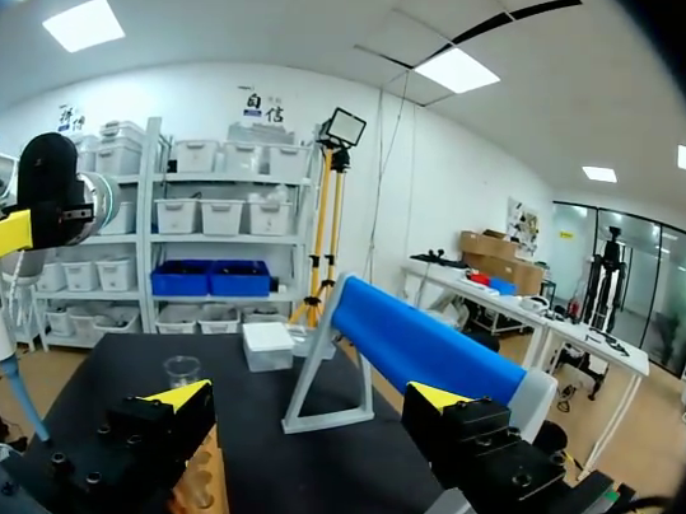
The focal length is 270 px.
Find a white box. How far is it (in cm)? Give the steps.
Location: (267, 340)
Endpoints: (245, 347), (292, 347)
Size in the image = 292 - 245 = 47 px
Physical size ≈ 10.5 cm
Depth = focal length * physical size / size in the image = 270 * 10.5 / 47 = 60.3 cm
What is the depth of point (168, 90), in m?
1.67
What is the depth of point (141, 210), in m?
1.50
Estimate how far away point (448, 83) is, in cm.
172.3
